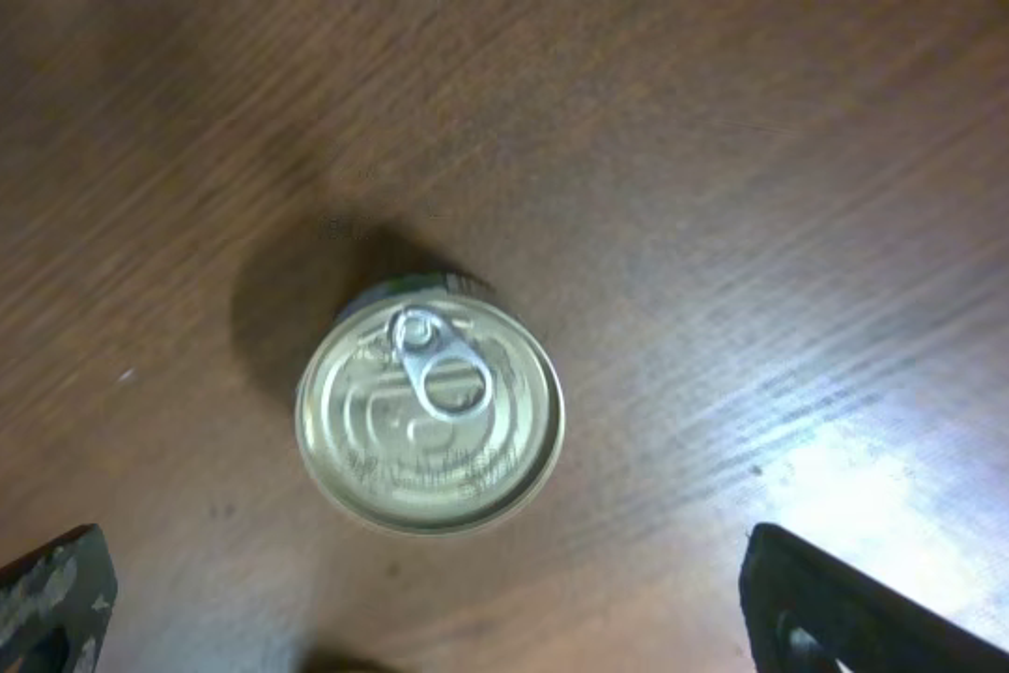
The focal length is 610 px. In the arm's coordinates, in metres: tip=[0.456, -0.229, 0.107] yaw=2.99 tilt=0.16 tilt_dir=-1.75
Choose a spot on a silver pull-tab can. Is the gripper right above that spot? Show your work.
Silver pull-tab can: at (430, 410)
Where the gripper would land: (431, 385)
Offset right in the picture ≈ -0.001 m
Offset up in the picture ≈ -0.007 m
Picture right, in the arm's axes = (cos(yaw), sin(yaw)) = (cos(2.99), sin(2.99)) = (-0.989, 0.151)
Picture up, in the arm's axes = (-sin(yaw), cos(yaw)) = (-0.151, -0.989)
Move = offset right · picture right + offset up · picture up = -0.001 · (-0.989, 0.151) + (-0.007) · (-0.151, -0.989) = (0.002, 0.007) m
New position = tip + move = (0.456, -0.229) + (0.002, 0.007) = (0.458, -0.222) m
Length of the move = √(0.002² + 0.007²) = 0.007 m
Lined up (within 0.02 m)? 0.007 < 0.02, so yes
